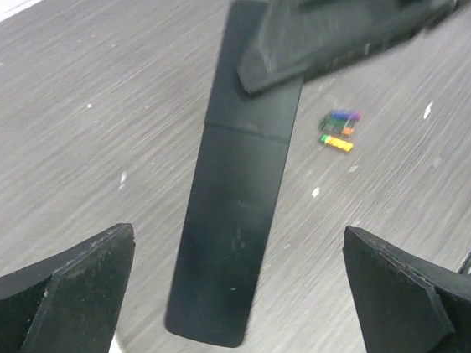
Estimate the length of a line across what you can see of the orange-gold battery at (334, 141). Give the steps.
Actual size ≈ 4.3 cm
Edges: (321, 137), (351, 148)
Size in the image = √((351 − 321)² + (148 − 137)²) = 32 px
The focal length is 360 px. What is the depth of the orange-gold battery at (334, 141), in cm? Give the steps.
Distance from the camera = focal length × actual size / size in the image = 360 × 4.3 / 32 = 48.4 cm
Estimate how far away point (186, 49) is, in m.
0.545
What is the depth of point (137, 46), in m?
0.537
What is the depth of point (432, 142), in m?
0.514
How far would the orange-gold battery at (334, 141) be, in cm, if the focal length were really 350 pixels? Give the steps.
Distance from the camera = focal length × actual size / size in the image = 350 × 4.3 / 32 = 47.0 cm
